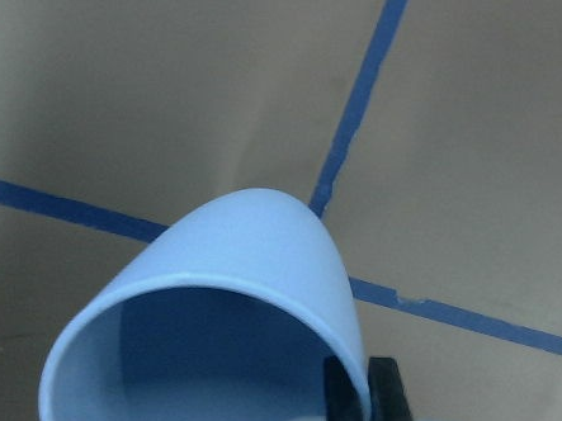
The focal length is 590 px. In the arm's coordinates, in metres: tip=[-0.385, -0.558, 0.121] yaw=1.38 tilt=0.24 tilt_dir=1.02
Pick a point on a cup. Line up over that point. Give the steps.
Cup: pixel (201, 348)
Spot straight below the gripper: (281, 258)
Error right in the picture ≈ -0.040 m
Error up in the picture ≈ -0.008 m
Picture right, in the arm's axes = (cos(yaw), sin(yaw)) = (cos(1.38), sin(1.38)) = (0.190, 0.982)
Picture up, in the arm's axes = (-sin(yaw), cos(yaw)) = (-0.982, 0.190)
Move = error right × picture right + error up × picture up = -0.040 × (0.190, 0.982) + (-0.008) × (-0.982, 0.190) = (0.000, -0.041) m
Target = tip + move = (-0.385, -0.558) + (0.000, -0.041) = (-0.385, -0.599) m
Distance to move = √(0.000² + (-0.041)²) = 0.041 m
Lined up before the move (within 0.02 m)? 0.041 ≥ 0.02, so no
